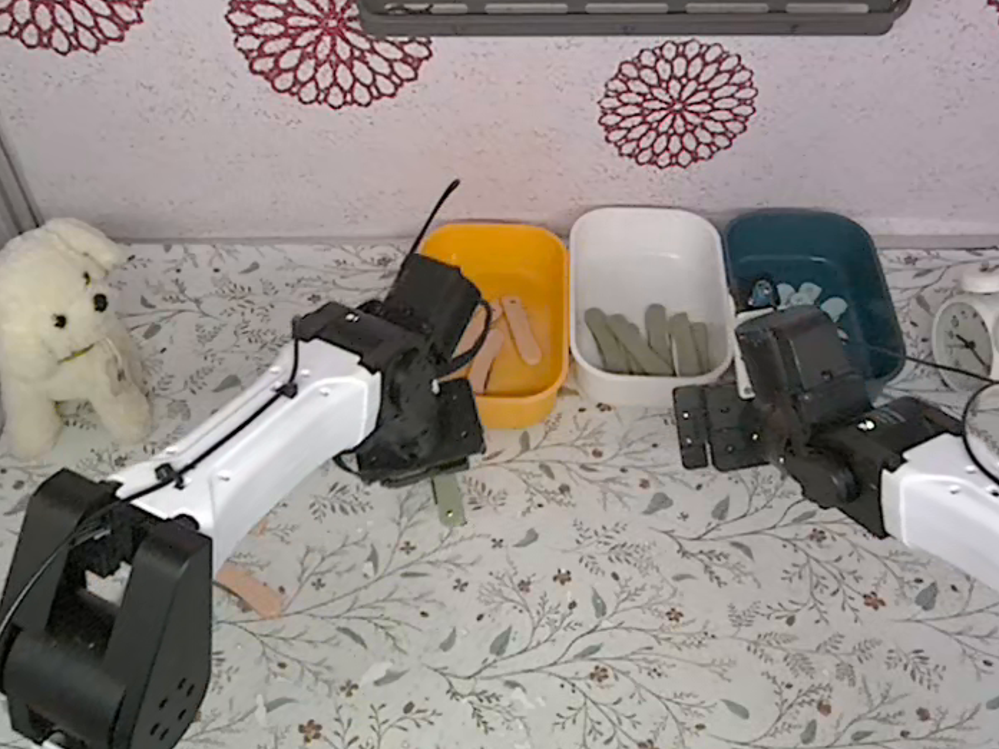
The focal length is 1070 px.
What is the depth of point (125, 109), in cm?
113.7
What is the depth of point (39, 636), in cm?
50.9
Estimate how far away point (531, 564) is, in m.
0.979
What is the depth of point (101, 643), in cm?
51.6
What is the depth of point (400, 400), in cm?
69.1
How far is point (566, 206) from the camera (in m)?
1.247
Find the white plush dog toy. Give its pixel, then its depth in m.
(62, 358), 0.963 m
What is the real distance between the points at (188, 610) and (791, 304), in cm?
44.1
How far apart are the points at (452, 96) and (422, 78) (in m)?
0.038
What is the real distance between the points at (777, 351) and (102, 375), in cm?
63.3
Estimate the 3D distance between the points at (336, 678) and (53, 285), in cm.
42.0
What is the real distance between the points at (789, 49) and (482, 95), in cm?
32.0
